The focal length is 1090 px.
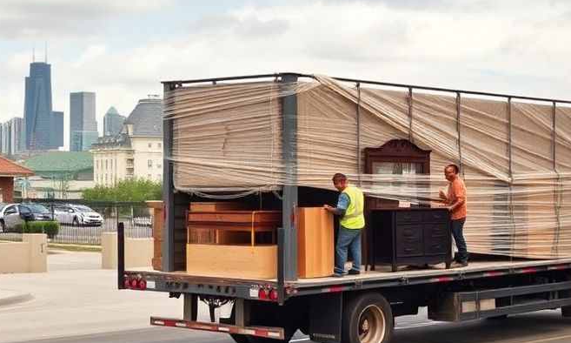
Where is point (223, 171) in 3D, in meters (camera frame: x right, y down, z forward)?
(-0.73, -0.01, 12.85)

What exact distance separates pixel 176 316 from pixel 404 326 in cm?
410

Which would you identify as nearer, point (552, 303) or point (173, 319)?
point (173, 319)

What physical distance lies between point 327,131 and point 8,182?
1926 inches

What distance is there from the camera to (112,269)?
2930cm

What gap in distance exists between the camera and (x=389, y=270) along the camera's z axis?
13178mm

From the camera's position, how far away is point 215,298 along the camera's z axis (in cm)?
1256

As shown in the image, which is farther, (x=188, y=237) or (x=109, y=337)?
(x=109, y=337)

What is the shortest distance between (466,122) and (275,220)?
3.50m

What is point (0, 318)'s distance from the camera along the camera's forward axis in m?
18.3

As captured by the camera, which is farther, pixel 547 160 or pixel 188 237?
pixel 547 160

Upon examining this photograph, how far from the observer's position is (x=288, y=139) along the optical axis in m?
12.2

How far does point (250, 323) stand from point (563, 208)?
5.95 m

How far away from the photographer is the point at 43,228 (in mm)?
40805

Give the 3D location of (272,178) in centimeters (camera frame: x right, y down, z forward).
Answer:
(-15, 7, 1223)

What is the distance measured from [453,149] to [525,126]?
5.76 feet

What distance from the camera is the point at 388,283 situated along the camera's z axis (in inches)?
496

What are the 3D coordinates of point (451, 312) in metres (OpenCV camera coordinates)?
(2.11, 1.79, 13.87)

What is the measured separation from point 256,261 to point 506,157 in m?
4.72

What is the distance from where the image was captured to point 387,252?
13.1 metres

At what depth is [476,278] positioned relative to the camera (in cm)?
1396
